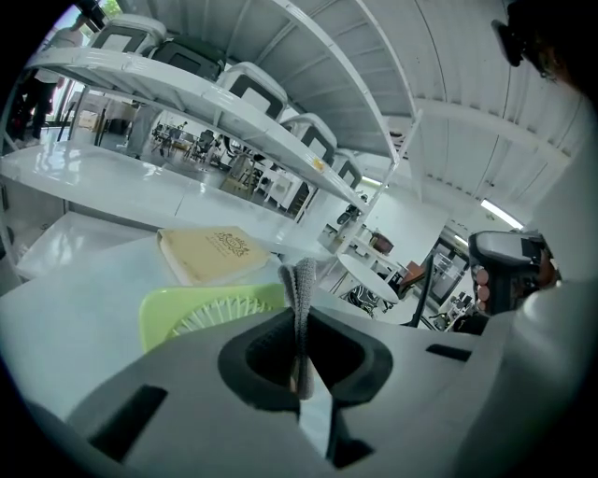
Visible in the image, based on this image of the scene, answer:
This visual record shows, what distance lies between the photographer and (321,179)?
0.683 meters

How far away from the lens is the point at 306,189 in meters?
3.592

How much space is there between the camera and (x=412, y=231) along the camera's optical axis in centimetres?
362.0

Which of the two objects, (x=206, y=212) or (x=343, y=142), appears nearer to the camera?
(x=206, y=212)

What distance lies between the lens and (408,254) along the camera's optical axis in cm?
359.4

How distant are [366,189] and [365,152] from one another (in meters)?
4.263

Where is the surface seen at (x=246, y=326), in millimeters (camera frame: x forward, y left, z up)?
(69, 30, -52)

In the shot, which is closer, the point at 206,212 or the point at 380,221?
the point at 206,212

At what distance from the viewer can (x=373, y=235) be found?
76.33 inches

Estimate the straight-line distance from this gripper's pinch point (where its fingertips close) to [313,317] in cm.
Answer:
2.4

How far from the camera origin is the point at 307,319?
0.090 metres

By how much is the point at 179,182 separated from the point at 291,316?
88.8 centimetres

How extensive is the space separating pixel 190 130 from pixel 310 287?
5.832m

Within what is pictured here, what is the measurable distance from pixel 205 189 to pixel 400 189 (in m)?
5.270

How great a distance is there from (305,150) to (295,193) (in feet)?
10.516

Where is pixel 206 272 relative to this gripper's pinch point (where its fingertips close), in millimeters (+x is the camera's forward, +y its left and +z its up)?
(92, 157, -7)

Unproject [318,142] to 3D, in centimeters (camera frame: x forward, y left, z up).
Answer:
(65.2, -10.2, 48.7)

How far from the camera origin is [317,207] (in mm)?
1347

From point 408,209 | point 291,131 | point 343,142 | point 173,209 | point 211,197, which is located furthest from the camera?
point 408,209

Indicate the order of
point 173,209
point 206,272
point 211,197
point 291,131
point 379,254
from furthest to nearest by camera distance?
1. point 379,254
2. point 211,197
3. point 291,131
4. point 173,209
5. point 206,272

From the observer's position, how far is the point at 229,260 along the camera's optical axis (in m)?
0.257

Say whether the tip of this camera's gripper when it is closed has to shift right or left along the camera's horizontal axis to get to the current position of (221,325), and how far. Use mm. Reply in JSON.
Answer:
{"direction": "left", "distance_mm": 52}

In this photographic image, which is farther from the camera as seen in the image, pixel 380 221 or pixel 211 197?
pixel 380 221

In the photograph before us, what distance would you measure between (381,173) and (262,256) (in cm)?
504.9

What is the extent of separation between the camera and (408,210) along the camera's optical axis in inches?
147.65

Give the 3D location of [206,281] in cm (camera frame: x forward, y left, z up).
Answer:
(18.9, 14.1, -7.1)

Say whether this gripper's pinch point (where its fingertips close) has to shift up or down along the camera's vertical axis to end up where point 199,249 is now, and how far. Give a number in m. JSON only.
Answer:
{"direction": "up", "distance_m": 0.026}
